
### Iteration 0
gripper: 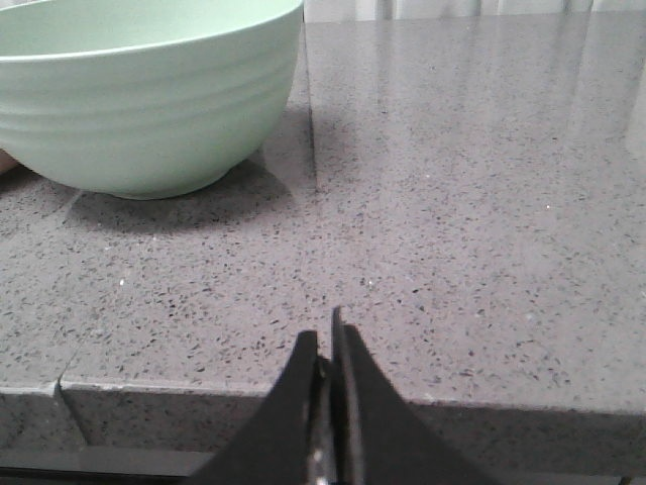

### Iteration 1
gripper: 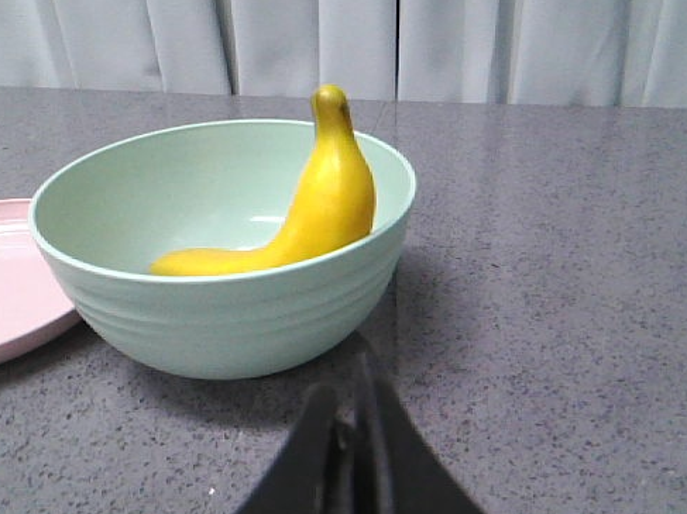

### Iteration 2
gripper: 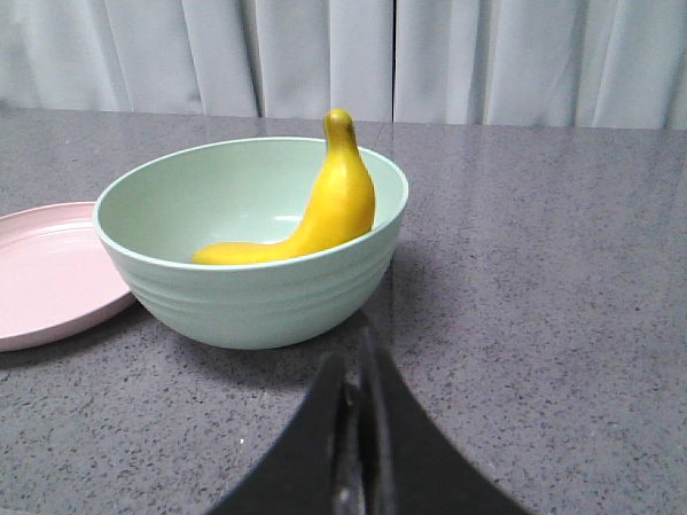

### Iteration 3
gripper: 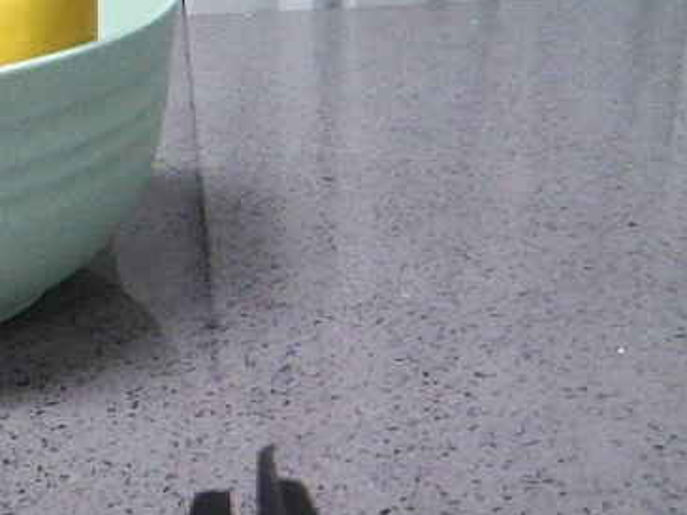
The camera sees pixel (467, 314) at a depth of 12 inches.
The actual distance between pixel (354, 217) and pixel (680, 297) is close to 5 inches.
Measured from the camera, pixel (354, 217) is 15 inches away.
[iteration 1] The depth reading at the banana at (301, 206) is 12 inches.
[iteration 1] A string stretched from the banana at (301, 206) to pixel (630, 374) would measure 8 inches.
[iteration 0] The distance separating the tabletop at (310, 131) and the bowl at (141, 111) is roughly 7 inches.
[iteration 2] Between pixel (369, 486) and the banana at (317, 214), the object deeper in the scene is the banana at (317, 214).
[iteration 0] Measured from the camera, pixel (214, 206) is 11 inches away.
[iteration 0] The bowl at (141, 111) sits 9 inches from the camera.
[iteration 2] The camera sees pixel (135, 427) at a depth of 13 inches.
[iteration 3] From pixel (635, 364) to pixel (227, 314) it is 5 inches.
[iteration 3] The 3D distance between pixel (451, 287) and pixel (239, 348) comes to 3 inches.
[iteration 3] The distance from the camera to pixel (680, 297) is 12 inches.
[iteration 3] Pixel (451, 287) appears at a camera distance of 13 inches.
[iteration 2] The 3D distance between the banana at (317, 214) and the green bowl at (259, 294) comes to 2 inches.
